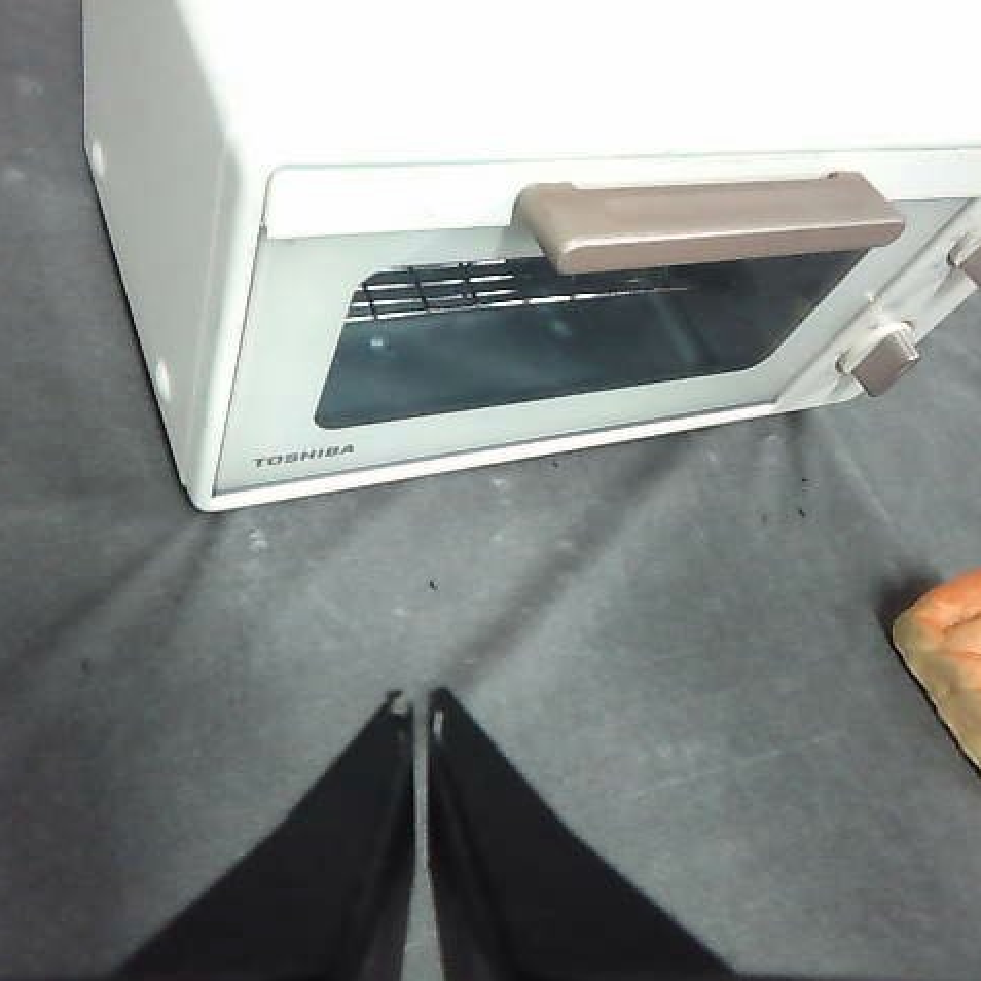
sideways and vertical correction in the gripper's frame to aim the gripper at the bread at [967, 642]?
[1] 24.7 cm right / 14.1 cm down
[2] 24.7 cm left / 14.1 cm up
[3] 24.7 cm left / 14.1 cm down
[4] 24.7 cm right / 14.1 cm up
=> [1]
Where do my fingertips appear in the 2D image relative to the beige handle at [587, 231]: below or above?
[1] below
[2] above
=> [1]
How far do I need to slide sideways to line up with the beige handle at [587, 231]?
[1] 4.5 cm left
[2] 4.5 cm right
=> [2]
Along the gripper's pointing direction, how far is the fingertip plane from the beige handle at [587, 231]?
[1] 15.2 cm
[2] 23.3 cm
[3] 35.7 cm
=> [1]
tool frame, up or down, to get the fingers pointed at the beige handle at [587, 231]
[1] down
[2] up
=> [2]
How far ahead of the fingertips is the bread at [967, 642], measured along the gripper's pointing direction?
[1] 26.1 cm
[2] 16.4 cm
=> [1]
